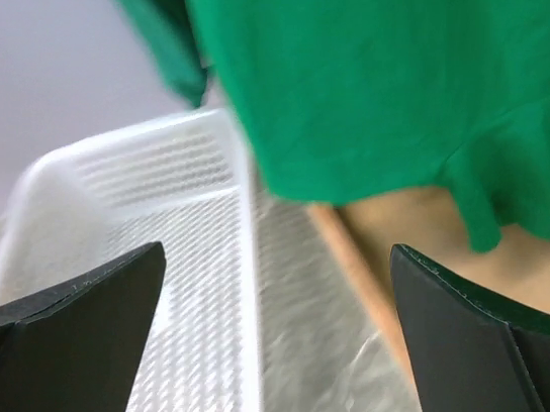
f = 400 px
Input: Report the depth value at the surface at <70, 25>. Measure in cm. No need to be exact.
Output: I'd estimate 44 cm.
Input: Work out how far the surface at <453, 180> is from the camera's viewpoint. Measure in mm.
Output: Looks like 240 mm.
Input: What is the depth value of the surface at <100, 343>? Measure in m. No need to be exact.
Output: Roughly 0.10 m.
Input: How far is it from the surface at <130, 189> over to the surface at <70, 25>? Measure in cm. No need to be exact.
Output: roughly 19 cm
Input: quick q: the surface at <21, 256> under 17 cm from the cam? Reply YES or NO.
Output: NO.
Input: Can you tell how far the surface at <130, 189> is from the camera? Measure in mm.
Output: About 484 mm.
